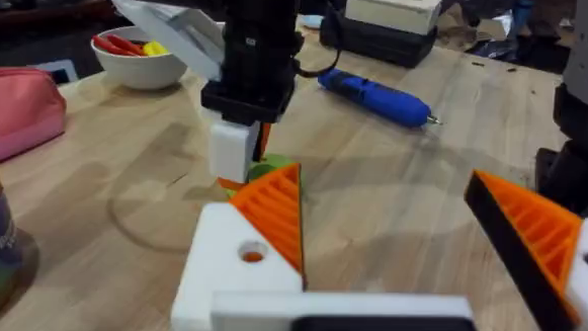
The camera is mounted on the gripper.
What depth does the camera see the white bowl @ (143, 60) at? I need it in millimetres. Somewhere near 540 millimetres.
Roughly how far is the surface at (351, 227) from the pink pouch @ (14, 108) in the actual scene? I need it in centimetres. Best guess: 41.9 centimetres.
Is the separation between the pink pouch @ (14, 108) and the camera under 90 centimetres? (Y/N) Y
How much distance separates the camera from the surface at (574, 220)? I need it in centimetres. That's 15.0 centimetres.
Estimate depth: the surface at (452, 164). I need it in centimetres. 50.3 centimetres.
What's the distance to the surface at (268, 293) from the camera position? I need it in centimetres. That's 12.2 centimetres.
